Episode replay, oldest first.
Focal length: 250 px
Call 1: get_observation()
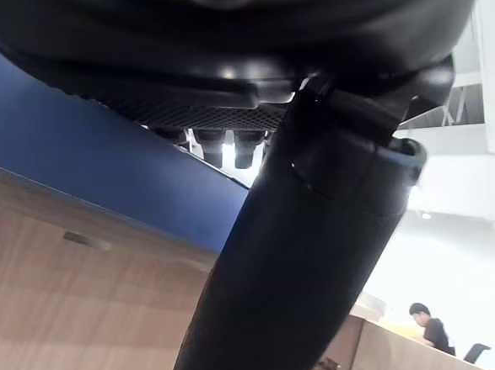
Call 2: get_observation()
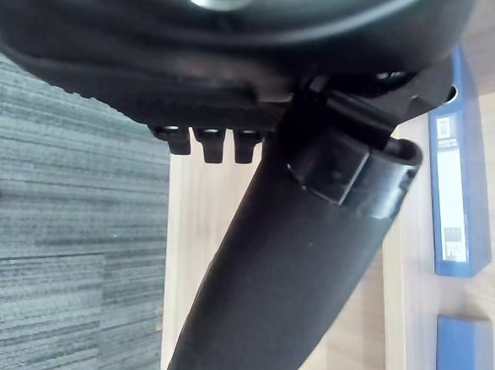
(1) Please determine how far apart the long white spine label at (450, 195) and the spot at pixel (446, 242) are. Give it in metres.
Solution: 0.057
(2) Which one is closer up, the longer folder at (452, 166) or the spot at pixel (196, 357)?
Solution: spot at pixel (196, 357)
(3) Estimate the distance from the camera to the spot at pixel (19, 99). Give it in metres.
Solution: 0.411
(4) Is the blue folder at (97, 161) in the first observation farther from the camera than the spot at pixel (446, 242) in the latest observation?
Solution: no
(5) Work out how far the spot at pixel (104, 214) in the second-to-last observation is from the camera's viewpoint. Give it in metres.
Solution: 0.098
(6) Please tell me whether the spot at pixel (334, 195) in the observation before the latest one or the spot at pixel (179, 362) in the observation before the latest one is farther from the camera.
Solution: spot at pixel (179, 362) in the observation before the latest one
